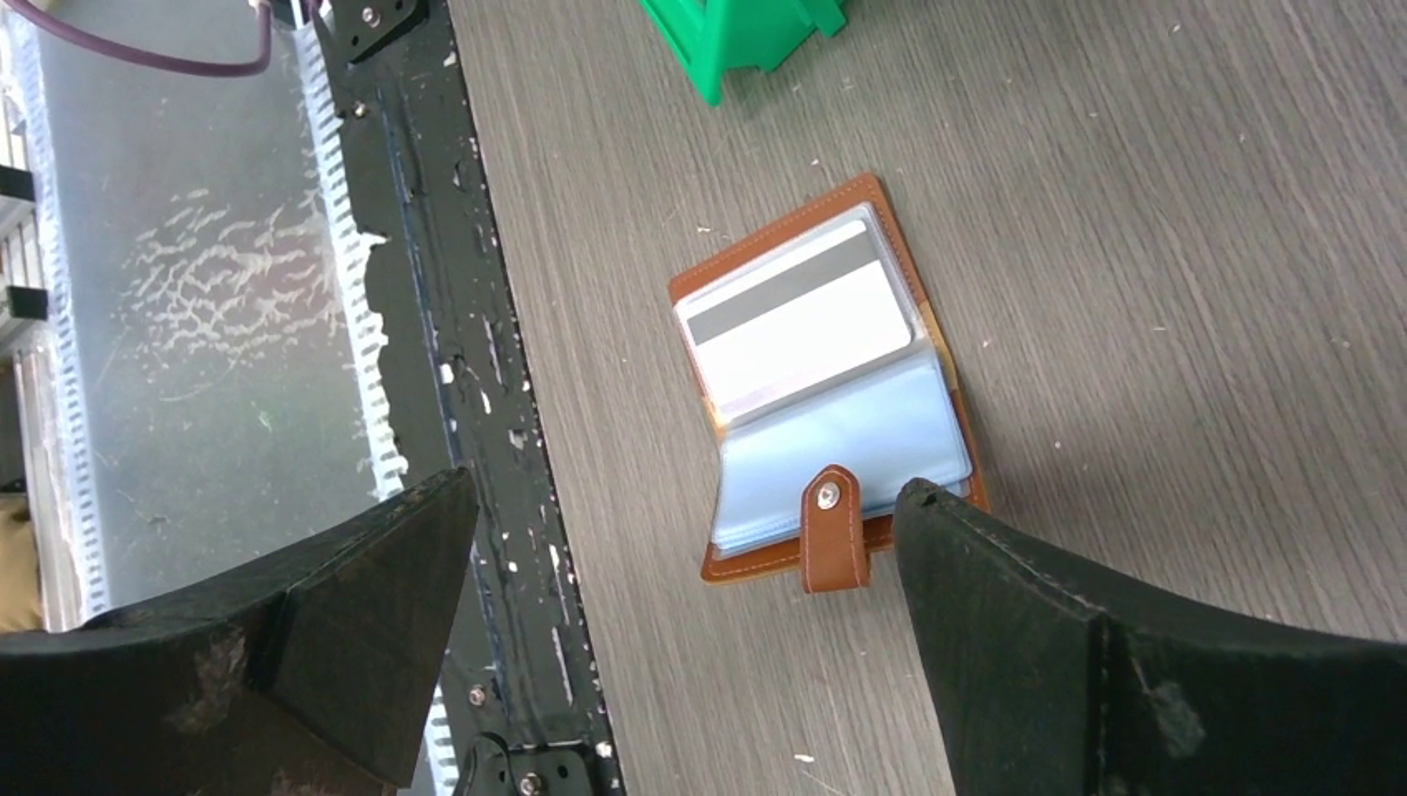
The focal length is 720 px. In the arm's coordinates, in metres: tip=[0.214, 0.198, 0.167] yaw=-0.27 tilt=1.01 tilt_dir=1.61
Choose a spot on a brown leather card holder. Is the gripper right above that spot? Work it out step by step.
Brown leather card holder: pixel (837, 543)
Spot straight below the gripper: (819, 476)
Offset right in the picture: about 0.009 m
Offset up in the picture: about -0.020 m
Picture right, in the arm's axes = (cos(yaw), sin(yaw)) = (cos(-0.27), sin(-0.27)) = (0.964, -0.267)
Picture up, in the arm's axes = (-sin(yaw), cos(yaw)) = (0.267, 0.964)
Move = offset right * picture right + offset up * picture up = 0.009 * (0.964, -0.267) + (-0.020) * (0.267, 0.964) = (0.003, -0.022) m
Goal = tip + move = (0.214, 0.198) + (0.003, -0.022) = (0.217, 0.176) m
Distance to move = sqrt(0.003^2 + (-0.022)^2) = 0.022 m
Lined up (within 0.02 m)? 0.022 >= 0.02, so no
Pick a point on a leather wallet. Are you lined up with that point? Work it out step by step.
Leather wallet: pixel (803, 310)
Spot straight below the gripper: (819, 476)
Offset right in the picture: about -0.017 m
Offset up in the picture: about 0.066 m
Picture right, in the arm's axes = (cos(yaw), sin(yaw)) = (cos(-0.27), sin(-0.27)) = (0.964, -0.267)
Picture up, in the arm's axes = (-sin(yaw), cos(yaw)) = (0.267, 0.964)
Move = offset right * picture right + offset up * picture up = -0.017 * (0.964, -0.267) + 0.066 * (0.267, 0.964) = (0.001, 0.068) m
Goal = tip + move = (0.214, 0.198) + (0.001, 0.068) = (0.215, 0.266) m
Distance to move = sqrt(0.001^2 + 0.068^2) = 0.068 m
Lined up (within 0.02 m)? 0.068 >= 0.02, so no
